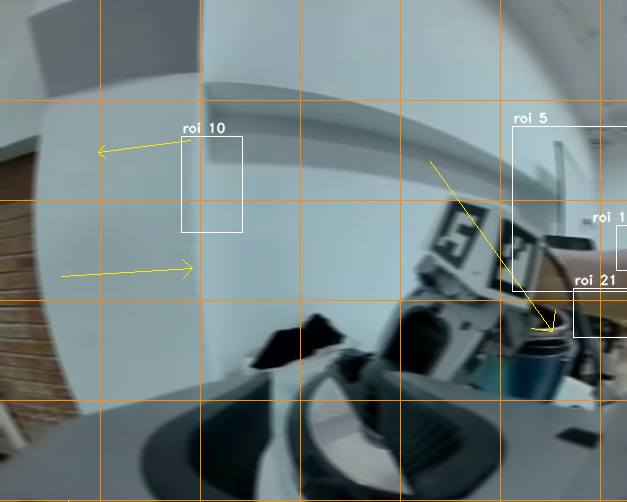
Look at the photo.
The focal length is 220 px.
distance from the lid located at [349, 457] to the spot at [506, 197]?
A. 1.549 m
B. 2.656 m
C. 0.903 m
A
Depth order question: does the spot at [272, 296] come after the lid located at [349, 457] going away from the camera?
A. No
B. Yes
B
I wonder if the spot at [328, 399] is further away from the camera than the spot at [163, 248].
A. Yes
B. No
B
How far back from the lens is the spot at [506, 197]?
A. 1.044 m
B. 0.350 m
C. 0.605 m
A
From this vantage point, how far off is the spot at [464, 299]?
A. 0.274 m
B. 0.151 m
B
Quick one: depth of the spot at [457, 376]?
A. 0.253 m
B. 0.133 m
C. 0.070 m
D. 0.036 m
B
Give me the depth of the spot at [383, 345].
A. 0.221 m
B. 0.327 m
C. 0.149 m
A
